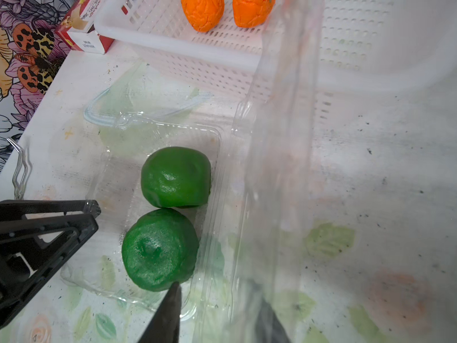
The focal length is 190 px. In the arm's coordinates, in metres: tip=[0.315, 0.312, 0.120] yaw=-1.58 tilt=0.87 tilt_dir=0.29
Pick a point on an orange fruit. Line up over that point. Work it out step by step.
Orange fruit: at (204, 12)
Spot straight below the gripper: (249, 271)
Offset right in the image ≈ -0.038 m
Offset up in the image ≈ 0.321 m
Image right, in the arm's axes = (cos(yaw), sin(yaw)) = (cos(-1.58), sin(-1.58)) = (-0.009, -1.000)
Image up, in the arm's axes = (-sin(yaw), cos(yaw)) = (1.000, -0.009)
Move = offset right * image right + offset up * image up = -0.038 * (-0.009, -1.000) + 0.321 * (1.000, -0.009) = (0.321, 0.035) m
New position = tip + move = (0.315, 0.312) + (0.321, 0.035) = (0.636, 0.347) m
Distance to move = sqrt(0.321^2 + 0.035^2) = 0.323 m
Lined up before moving (within 0.02 m)? 0.323 >= 0.02, so no
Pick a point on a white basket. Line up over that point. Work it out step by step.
White basket: at (379, 47)
Spot straight below the gripper: (249, 271)
Offset right in the image ≈ 0.165 m
Offset up in the image ≈ 0.228 m
Image right, in the arm's axes = (cos(yaw), sin(yaw)) = (cos(-1.58), sin(-1.58)) = (-0.009, -1.000)
Image up, in the arm's axes = (-sin(yaw), cos(yaw)) = (1.000, -0.009)
Move = offset right * image right + offset up * image up = 0.165 * (-0.009, -1.000) + 0.228 * (1.000, -0.009) = (0.227, -0.167) m
New position = tip + move = (0.315, 0.312) + (0.227, -0.167) = (0.542, 0.145) m
Distance to move = sqrt(0.227^2 + (-0.167)^2) = 0.282 m
Lined up before moving (within 0.02 m)? 0.282 >= 0.02, so no
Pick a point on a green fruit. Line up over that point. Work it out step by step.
Green fruit: at (160, 244)
Spot straight below the gripper: (249, 271)
Offset right in the image ≈ -0.075 m
Offset up in the image ≈ 0.022 m
Image right, in the arm's axes = (cos(yaw), sin(yaw)) = (cos(-1.58), sin(-1.58)) = (-0.009, -1.000)
Image up, in the arm's axes = (-sin(yaw), cos(yaw)) = (1.000, -0.009)
Move = offset right * image right + offset up * image up = -0.075 * (-0.009, -1.000) + 0.022 * (1.000, -0.009) = (0.023, 0.075) m
New position = tip + move = (0.315, 0.312) + (0.023, 0.075) = (0.338, 0.387) m
Distance to move = sqrt(0.023^2 + 0.075^2) = 0.078 m
Lined up before moving (within 0.02 m)? 0.078 >= 0.02, so no
